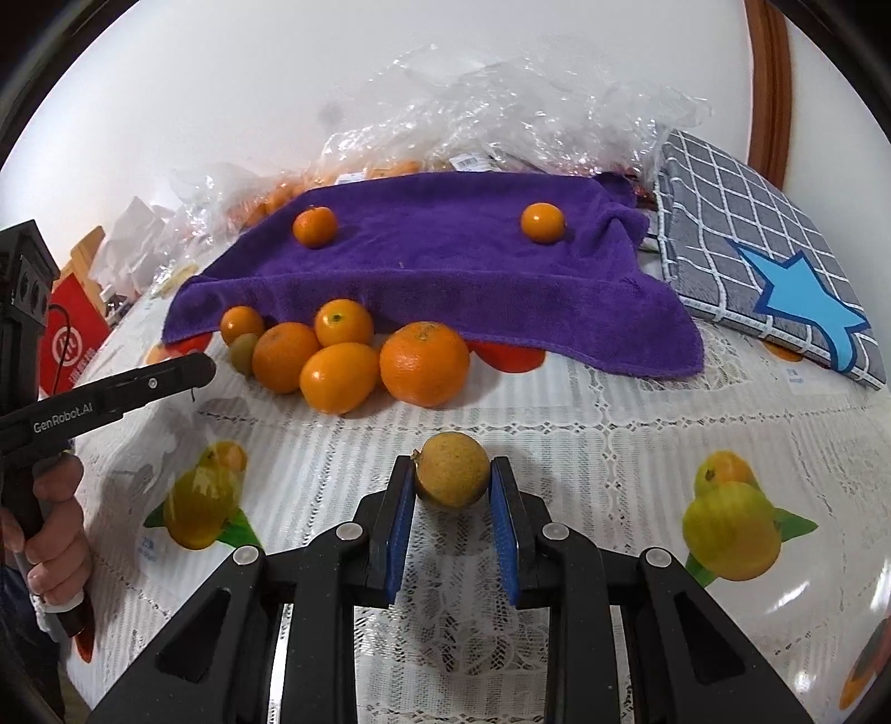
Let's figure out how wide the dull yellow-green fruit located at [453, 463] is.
0.024 metres
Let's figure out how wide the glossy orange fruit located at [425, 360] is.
0.039 metres
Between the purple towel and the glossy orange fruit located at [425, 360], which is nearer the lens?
I'd say the glossy orange fruit.
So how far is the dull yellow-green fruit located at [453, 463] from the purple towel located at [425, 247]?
~0.200 metres
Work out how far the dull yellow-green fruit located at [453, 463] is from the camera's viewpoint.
It's 0.109 metres away.
